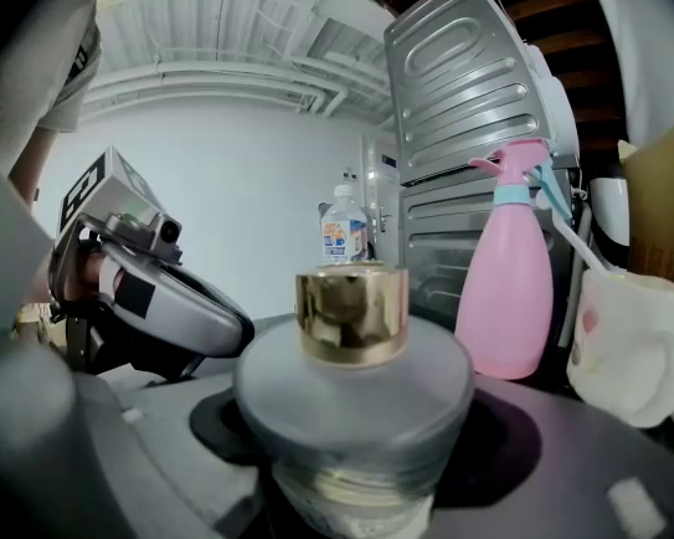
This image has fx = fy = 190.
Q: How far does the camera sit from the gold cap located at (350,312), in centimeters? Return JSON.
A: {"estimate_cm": 6.9}
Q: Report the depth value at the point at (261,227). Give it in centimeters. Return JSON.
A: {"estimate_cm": 170.0}
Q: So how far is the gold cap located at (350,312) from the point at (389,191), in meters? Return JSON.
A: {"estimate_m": 2.584}
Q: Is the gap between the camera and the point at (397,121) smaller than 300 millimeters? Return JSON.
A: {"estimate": false}
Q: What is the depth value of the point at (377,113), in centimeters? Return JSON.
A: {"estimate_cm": 209.1}
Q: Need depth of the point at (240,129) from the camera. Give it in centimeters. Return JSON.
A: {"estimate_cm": 151.1}
